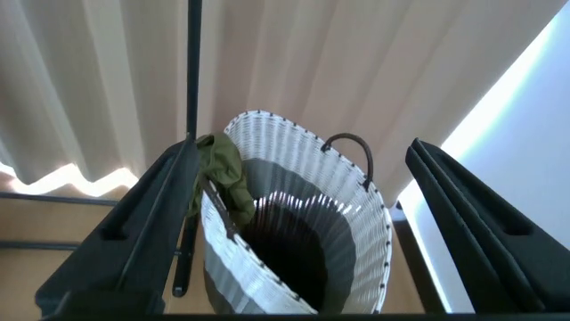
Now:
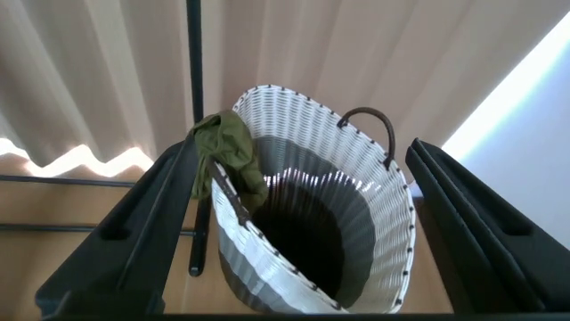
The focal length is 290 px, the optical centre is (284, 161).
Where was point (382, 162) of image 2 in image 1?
[362, 184]
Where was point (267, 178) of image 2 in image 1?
[254, 201]
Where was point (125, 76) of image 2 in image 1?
[121, 98]
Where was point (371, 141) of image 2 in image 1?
[352, 164]
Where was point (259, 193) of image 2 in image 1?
[246, 210]
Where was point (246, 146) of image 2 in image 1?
[236, 165]
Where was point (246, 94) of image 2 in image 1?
[236, 119]
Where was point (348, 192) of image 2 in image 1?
[331, 213]
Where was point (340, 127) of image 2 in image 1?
[324, 151]
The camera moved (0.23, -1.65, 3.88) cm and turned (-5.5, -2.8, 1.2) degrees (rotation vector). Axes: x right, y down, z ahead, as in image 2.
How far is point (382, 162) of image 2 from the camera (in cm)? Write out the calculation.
In image 1: (362, 184)
Lens distortion: small
Corrected for the turn = (362, 184) rotated by (5.5, 2.8, -1.2) degrees = (377, 154)
Disparity in y = 154 − 162 = -8 px, too small to triangulate
Estimated depth ≈ 56.4 cm
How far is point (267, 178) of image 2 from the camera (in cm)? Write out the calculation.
In image 1: (254, 201)
Lens distortion: small
Corrected for the turn = (254, 201) rotated by (5.5, 2.8, -1.2) degrees = (269, 173)
Disparity in y = 173 − 178 = -5 px, too small to triangulate
Estimated depth ≈ 85.9 cm
